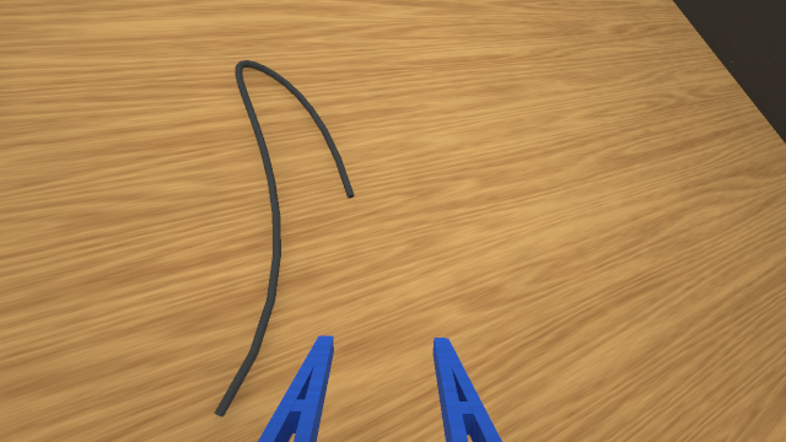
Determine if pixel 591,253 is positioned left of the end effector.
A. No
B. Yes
A
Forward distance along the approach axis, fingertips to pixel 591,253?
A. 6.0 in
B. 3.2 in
A
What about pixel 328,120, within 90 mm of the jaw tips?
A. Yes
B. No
B
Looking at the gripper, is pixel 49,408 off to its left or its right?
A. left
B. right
A
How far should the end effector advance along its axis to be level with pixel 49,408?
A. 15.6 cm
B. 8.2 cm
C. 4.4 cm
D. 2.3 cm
D
